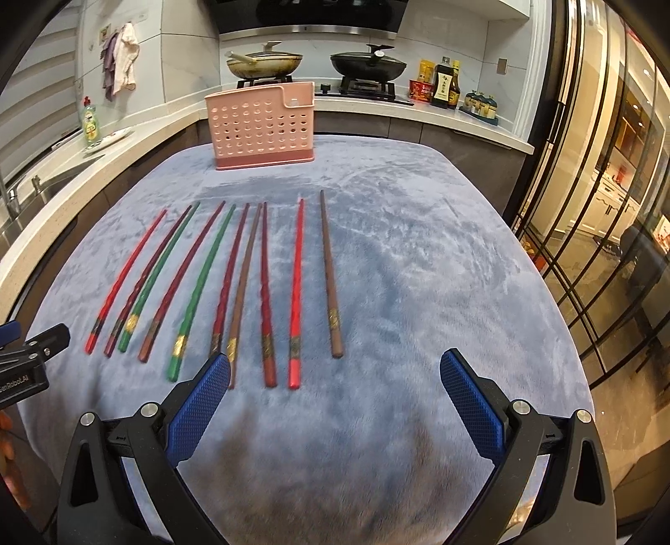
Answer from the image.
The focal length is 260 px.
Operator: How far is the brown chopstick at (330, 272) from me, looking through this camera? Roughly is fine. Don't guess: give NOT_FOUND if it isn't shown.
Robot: 9 in
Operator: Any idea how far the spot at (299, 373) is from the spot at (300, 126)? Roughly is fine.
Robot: 15 in
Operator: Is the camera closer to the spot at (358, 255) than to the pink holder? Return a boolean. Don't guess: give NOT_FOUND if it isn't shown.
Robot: true
